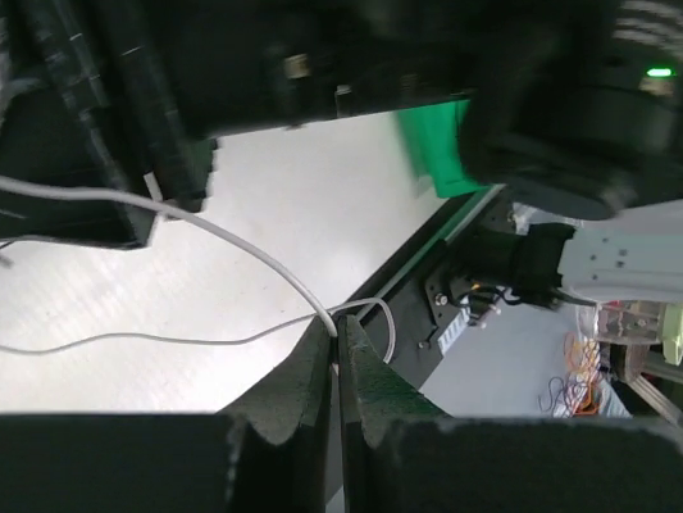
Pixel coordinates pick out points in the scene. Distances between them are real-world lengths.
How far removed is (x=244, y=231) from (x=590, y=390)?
2.913 ft

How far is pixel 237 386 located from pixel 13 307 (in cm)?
17.3

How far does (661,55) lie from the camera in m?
0.125

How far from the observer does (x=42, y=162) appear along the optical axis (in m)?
0.169

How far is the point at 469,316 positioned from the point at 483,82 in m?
0.511

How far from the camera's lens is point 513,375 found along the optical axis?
29.35 inches

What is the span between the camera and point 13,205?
181 millimetres

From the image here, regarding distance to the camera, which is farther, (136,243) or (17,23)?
(136,243)

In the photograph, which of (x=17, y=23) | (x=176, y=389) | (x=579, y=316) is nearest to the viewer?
(x=17, y=23)

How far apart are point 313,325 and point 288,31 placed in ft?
0.290

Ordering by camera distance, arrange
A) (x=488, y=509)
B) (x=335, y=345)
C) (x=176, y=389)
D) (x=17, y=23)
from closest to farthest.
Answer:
(x=488, y=509) < (x=335, y=345) < (x=17, y=23) < (x=176, y=389)

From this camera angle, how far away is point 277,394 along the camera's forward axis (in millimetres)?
85

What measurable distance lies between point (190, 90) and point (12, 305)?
0.196 metres

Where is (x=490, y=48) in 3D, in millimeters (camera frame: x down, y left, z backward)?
(-57, -41, -138)

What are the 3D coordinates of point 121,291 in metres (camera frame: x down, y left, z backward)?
(0.023, 0.140, -0.318)

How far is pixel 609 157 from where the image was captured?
0.459 ft

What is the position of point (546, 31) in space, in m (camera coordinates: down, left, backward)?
(-0.057, -0.052, -0.129)

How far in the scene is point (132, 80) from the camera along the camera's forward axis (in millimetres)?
147

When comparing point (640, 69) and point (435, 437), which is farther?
point (640, 69)

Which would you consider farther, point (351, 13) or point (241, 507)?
point (351, 13)

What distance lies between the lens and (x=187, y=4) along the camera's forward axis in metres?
0.152

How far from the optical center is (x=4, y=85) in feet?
0.484

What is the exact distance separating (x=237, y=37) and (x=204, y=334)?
0.841 feet
